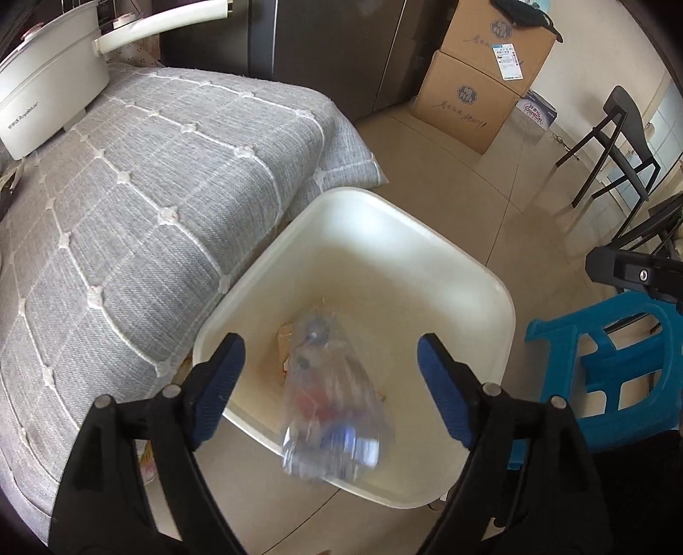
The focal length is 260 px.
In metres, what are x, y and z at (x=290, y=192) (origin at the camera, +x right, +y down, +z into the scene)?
(-0.032, -0.061, 0.203)

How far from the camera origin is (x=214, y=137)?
17.6cm

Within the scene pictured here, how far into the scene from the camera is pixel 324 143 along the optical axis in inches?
8.51

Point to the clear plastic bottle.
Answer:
(331,410)

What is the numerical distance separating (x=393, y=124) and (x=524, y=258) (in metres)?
0.606

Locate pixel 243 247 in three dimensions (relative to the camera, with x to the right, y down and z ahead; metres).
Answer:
(-0.060, -0.014, 0.172)

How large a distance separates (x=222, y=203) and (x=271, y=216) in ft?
0.151

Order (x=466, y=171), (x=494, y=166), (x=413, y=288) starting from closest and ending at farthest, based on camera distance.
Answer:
(x=413, y=288) → (x=466, y=171) → (x=494, y=166)

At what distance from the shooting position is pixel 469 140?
79.9 centimetres

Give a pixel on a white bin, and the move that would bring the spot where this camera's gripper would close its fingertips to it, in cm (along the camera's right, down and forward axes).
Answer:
[491,299], offset (16.3, -0.4, 9.8)

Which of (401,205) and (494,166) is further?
(494,166)

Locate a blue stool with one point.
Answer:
[606, 367]

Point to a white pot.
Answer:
(47, 98)

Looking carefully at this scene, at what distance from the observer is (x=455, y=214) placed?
2.068 ft

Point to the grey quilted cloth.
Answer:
(141, 222)

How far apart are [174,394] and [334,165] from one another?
0.766ft

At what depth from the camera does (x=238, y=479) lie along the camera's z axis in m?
0.303

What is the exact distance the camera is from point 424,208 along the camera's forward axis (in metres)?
0.617

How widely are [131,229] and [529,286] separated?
2.649 feet

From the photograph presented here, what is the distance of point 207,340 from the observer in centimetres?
15.9

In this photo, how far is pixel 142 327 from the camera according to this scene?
0.372ft

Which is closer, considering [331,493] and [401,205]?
[331,493]
